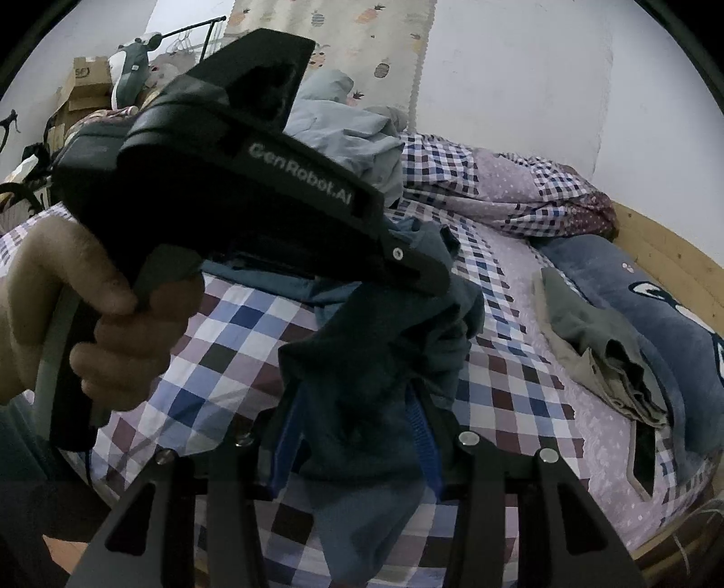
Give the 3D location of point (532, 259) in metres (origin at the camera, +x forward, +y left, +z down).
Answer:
(0.733, -0.545, -0.170)

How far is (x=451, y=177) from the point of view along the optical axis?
77.2 centimetres

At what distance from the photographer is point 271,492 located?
63 mm

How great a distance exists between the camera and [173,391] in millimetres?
171

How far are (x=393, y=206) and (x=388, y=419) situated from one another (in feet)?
2.081

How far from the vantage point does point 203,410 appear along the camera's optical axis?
166mm

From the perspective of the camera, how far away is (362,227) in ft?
0.258

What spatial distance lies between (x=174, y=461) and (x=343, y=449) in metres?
0.109

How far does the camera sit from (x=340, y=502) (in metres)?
0.139

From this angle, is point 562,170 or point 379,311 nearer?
point 379,311

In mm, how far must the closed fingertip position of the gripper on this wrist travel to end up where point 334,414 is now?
39

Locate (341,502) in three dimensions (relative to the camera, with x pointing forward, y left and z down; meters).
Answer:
(0.138, 0.009, 0.112)

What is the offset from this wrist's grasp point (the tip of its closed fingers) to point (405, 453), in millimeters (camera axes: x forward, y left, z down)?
(25, -29, 49)

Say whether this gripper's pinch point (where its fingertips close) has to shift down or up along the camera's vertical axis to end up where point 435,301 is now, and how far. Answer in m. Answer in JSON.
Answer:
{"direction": "up", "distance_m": 0.044}

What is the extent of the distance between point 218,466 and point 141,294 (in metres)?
0.063

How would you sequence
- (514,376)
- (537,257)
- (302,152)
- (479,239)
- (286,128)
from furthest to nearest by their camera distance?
1. (537,257)
2. (479,239)
3. (286,128)
4. (514,376)
5. (302,152)

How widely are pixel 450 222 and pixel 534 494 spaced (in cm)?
78.2

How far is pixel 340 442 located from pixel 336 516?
4.8 centimetres

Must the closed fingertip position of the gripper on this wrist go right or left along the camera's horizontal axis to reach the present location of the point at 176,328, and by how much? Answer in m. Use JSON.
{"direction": "left", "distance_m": 0.073}

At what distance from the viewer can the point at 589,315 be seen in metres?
0.353

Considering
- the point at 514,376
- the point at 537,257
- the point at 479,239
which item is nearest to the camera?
the point at 514,376

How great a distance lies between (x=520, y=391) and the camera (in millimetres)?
241

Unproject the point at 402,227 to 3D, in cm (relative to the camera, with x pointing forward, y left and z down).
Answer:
(41.0, -7.0, -13.3)

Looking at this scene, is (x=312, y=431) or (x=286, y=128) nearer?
(x=312, y=431)

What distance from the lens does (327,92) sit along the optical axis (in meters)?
0.603

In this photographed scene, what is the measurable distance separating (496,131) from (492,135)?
0.103ft

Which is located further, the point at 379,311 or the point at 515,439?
the point at 515,439
